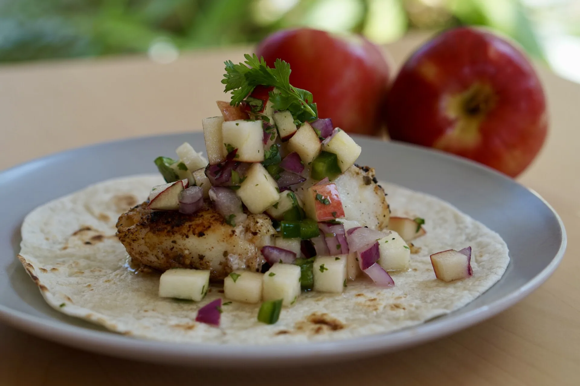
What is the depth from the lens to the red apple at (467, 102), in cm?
58.9
